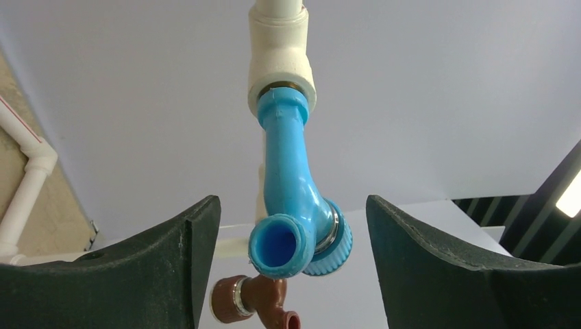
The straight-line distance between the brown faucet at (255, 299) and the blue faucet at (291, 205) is sixteen centimetres.
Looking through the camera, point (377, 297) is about sixty centimetres away.
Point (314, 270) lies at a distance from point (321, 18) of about forty-seven centimetres.
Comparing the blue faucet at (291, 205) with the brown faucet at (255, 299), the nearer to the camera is the blue faucet.
